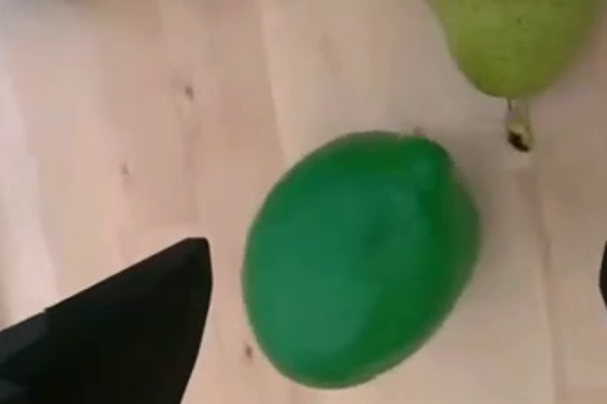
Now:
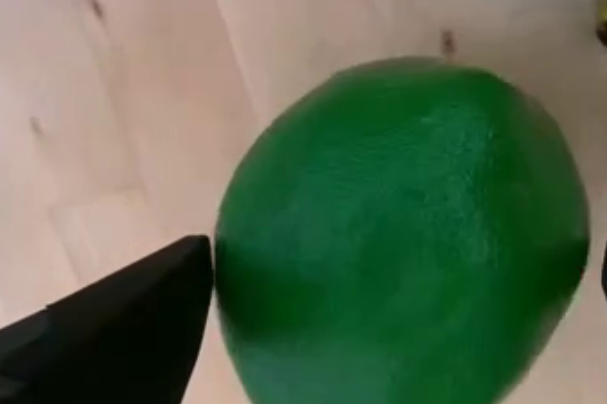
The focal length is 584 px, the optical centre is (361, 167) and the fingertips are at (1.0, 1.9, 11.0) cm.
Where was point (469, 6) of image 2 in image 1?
[430, 113]
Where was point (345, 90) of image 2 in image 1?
[344, 147]
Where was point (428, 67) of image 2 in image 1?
[398, 137]
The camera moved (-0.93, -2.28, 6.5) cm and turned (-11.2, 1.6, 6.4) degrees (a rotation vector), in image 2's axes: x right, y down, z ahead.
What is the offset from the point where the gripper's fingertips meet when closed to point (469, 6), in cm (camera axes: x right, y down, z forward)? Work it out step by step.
In image 1: (430, 113)
Lens distortion: small
Without the rotation = (430, 113) rotated by (11.2, -1.6, -6.4) degrees = (403, -12)
Shift in x = 403 - 469 = -66 px
Pixels from centre = 403 - 361 = 42 px
Depth = (focal length * move right - pixels from centre * move ahead) / shift = (584 * (-0.93) - 42 * 6.5) / (-66) = (-543.12 - 273) / (-66) = -816.12 / (-66) = 12.4 cm
Right of the camera = (x - centre x) * depth / focal length = (469 - 361) * 12.4 / 584 = 2.3 cm
Down from the camera = (y - centre y) * depth / focal length = (6 - 167) * 12.4 / 584 = -3.4 cm
From the fingertips = (right, down, depth) - fingertips = (2.3, -3.4, 12.4) - (1.0, 1.9, 11.0) = (1.3, -5.3, 1.4) cm
Is that point where the fingertips would close? no
